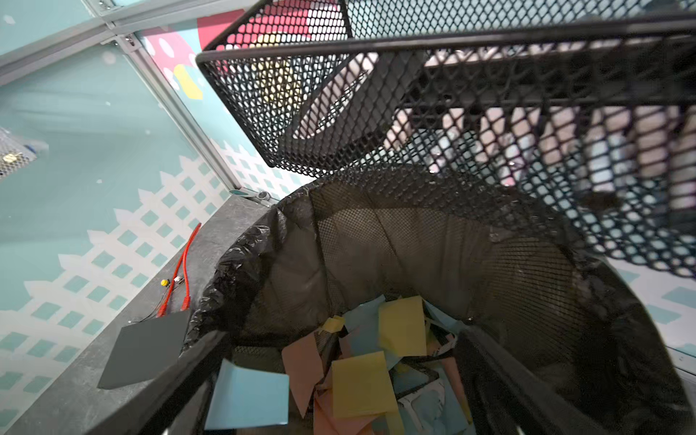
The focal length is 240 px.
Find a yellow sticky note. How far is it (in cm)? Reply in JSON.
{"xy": [363, 392], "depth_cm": 31.3}
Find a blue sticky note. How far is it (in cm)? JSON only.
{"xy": [365, 310], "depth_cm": 38.8}
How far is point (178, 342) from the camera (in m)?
0.45
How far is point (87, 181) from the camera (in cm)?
50.1
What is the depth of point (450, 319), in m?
0.32
